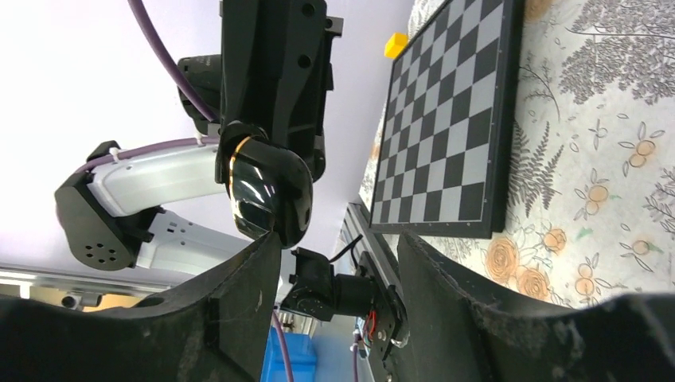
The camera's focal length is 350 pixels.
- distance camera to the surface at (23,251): 29 inches.
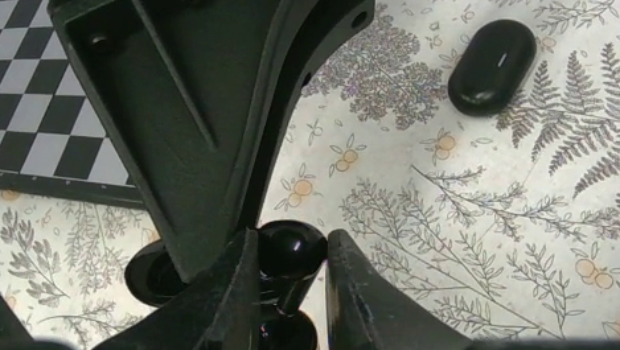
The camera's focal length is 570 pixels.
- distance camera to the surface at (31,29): 20 inches.
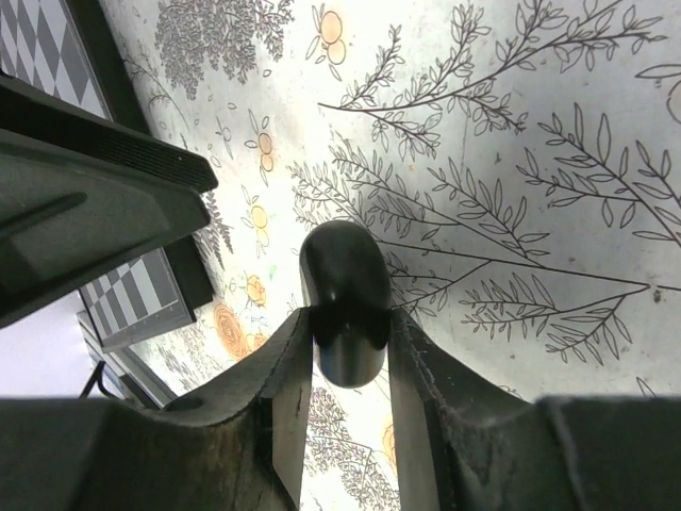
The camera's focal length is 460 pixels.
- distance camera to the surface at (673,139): 4 inches.
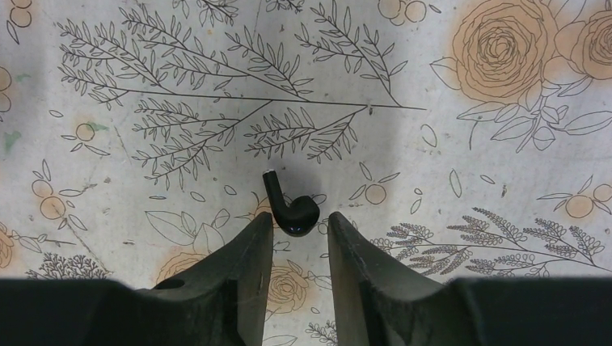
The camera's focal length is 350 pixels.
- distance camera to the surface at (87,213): 6 inches.
